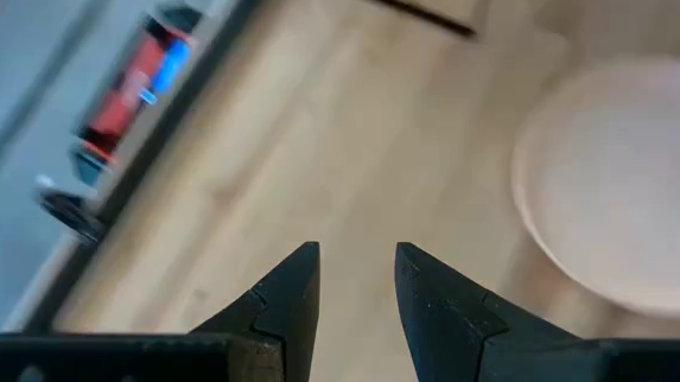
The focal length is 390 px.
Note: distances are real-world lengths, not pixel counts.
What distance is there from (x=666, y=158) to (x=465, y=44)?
0.591 feet

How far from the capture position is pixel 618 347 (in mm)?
37

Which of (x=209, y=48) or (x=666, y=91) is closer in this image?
(x=666, y=91)

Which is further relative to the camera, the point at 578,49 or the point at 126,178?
the point at 126,178

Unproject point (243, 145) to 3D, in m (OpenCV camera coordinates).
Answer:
(-0.092, -0.044, 0.364)

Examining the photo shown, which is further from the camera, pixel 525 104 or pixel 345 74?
pixel 345 74

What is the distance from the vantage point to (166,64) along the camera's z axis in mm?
946

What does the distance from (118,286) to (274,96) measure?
23.5cm

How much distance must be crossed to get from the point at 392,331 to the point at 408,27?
0.887 feet

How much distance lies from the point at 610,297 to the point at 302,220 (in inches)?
9.42

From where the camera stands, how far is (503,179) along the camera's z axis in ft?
1.042

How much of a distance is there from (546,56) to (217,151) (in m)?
0.306

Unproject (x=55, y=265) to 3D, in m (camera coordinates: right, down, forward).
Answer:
(-0.268, 0.070, 0.349)

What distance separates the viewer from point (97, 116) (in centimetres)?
91.5

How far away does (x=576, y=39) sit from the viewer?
33.1cm

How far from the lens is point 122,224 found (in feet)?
1.205

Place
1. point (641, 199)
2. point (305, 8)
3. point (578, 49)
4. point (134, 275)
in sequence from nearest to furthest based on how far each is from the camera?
point (641, 199) → point (578, 49) → point (134, 275) → point (305, 8)

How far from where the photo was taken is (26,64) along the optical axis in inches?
62.27

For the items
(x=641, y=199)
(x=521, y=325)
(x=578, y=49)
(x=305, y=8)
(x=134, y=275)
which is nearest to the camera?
(x=521, y=325)

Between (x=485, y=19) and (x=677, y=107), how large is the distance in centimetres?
16.5

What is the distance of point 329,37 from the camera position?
0.371m

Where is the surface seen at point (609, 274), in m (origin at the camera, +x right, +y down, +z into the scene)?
(0.201, 0.062, 0.290)

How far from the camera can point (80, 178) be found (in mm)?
971
